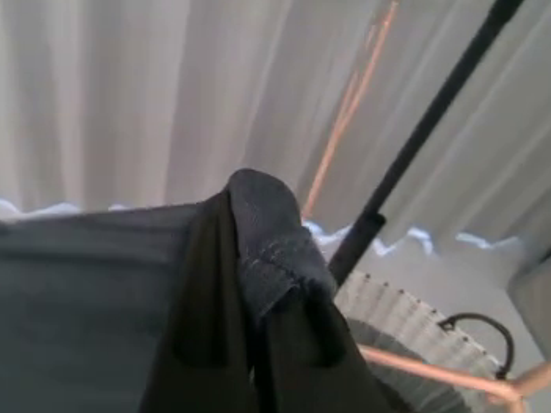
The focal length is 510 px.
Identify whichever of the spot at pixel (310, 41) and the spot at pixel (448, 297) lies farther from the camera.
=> the spot at pixel (448, 297)
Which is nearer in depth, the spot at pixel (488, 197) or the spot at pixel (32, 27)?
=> the spot at pixel (32, 27)
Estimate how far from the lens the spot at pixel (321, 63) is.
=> ~123 centimetres
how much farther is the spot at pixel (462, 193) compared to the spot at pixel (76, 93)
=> ~51 centimetres
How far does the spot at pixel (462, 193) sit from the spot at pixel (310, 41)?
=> ~79 centimetres
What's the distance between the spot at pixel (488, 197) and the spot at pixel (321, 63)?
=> ~81 centimetres
